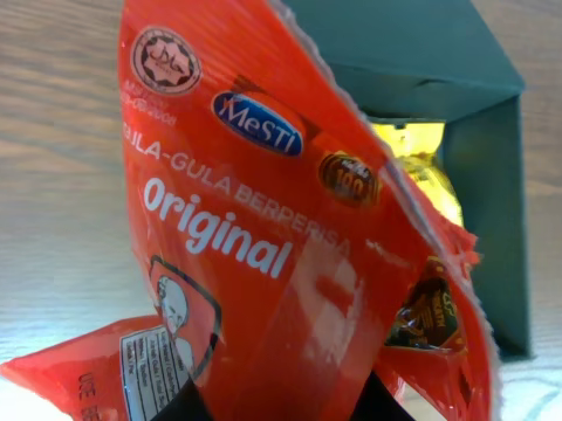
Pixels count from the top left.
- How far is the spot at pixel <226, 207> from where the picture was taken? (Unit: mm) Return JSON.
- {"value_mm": 72}
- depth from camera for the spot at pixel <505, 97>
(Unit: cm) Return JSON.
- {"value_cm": 25.9}
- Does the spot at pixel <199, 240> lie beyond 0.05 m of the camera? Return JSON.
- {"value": true}
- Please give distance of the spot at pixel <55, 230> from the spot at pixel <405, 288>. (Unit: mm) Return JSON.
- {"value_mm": 233}
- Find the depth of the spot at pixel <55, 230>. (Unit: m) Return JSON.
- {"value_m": 0.235}
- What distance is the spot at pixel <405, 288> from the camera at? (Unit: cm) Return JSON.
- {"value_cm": 7.0}
